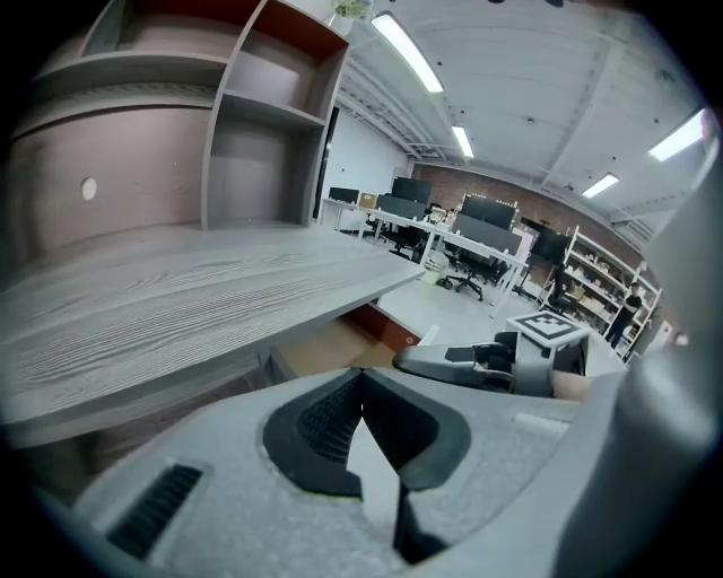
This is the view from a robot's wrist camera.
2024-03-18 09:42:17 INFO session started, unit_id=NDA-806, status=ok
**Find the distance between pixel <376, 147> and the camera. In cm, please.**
~350.7 centimeters.

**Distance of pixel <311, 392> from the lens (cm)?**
~7.1 centimeters.

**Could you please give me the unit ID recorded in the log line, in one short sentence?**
The unit ID is NDA-806.

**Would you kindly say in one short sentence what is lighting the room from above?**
Long, bright strip lights on the ceiling are lighting the room.

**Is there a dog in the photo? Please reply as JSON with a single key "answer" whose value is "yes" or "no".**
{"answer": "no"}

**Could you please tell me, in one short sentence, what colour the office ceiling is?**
The ceiling is white.

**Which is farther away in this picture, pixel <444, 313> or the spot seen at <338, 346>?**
Pixel <444, 313>.

